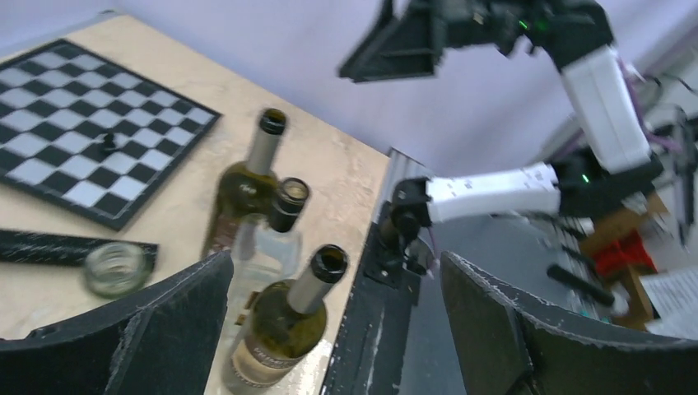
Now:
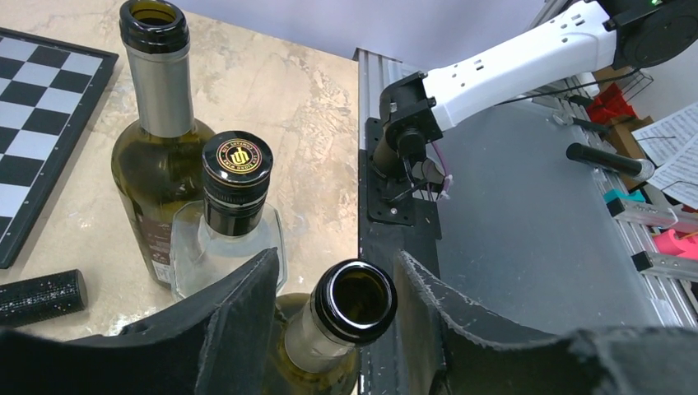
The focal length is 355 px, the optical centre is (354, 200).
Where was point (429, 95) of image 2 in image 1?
[428, 193]
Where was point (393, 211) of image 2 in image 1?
[384, 273]
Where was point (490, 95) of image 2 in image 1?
[469, 202]
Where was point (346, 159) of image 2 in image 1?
[360, 226]
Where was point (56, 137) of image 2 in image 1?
[172, 158]
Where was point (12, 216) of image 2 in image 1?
[130, 200]
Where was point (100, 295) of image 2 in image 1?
[163, 267]
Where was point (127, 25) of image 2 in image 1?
[262, 119]
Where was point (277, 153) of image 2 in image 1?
[309, 208]
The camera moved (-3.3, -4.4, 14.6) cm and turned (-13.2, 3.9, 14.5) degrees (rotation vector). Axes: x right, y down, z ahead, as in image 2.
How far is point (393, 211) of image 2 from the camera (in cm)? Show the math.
Match in image 1: (384, 273)
Lens distortion: small
With the camera's turn undone = (384, 273) rotated by (13.2, -3.9, -14.5) degrees = (366, 184)
Shift in x = 366 - 393 = -27 px
Pixels from centre = 366 - 354 = 12 px
Depth = (focal length * move right - pixels from centre * move ahead) / shift = (355 * (-3.3) - 12 * 14.6) / (-27) = (-1171.5 - 175.2) / (-27) = -1346.7 / (-27) = 49.9 cm
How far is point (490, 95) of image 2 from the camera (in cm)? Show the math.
Match in image 1: (469, 202)
Lens distortion: small
With the camera's turn undone = (469, 202) rotated by (13.2, -3.9, -14.5) degrees = (433, 94)
Shift in x = 433 - 490 = -57 px
Pixels from centre = 433 - 354 = 79 px
Depth = (focal length * move right - pixels from centre * move ahead) / shift = (355 * (-3.3) - 79 * 14.6) / (-57) = (-1171.5 - 1153.4) / (-57) = -2324.9 / (-57) = 40.8 cm
